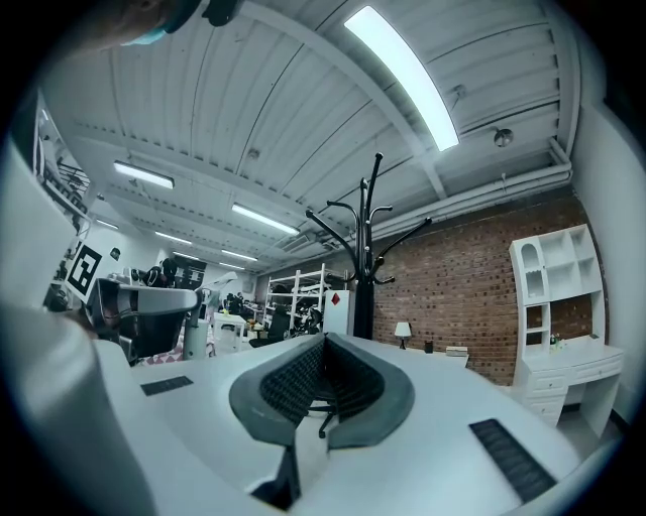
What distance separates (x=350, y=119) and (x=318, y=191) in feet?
3.867

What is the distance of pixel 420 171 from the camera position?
5.209ft

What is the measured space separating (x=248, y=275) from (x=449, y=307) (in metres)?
6.390

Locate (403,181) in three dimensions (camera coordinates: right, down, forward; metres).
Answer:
(1.054, -1.038, 1.809)

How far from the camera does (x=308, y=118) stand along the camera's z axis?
1169 mm

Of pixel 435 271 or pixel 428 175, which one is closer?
pixel 428 175

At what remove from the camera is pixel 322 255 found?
4.034 metres

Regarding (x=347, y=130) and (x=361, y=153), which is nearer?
(x=347, y=130)

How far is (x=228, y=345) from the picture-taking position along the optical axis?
119.96 inches

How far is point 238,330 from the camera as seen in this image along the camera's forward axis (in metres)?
3.629

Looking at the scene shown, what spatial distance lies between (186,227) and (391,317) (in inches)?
228.44

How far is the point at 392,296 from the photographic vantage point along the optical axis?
228.0 centimetres

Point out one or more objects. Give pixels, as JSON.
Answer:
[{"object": "black coat stand", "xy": [365, 272]}]

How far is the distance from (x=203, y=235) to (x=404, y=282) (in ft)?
18.620

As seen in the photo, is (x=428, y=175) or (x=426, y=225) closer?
(x=426, y=225)

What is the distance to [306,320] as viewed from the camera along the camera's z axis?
8.823ft

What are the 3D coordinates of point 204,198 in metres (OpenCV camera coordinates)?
(-2.412, -1.201, 2.442)

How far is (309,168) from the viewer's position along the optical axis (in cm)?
180.3
